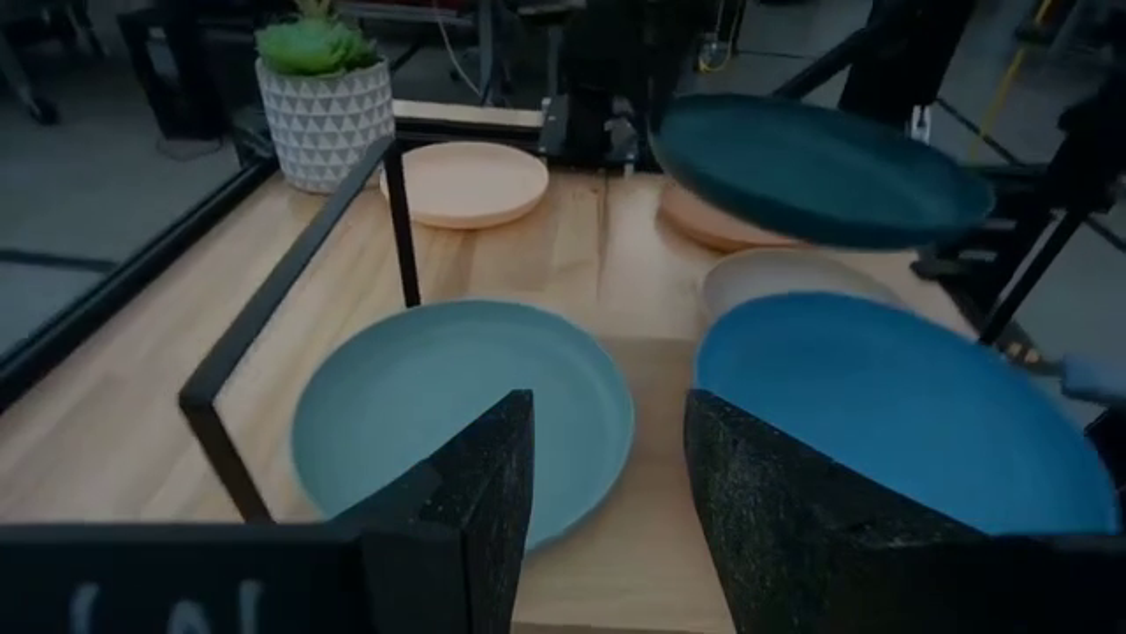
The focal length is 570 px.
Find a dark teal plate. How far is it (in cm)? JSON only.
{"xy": [803, 168], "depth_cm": 34.7}
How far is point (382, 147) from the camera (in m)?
0.298
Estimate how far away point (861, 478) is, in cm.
7.1
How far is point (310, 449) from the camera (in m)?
0.288
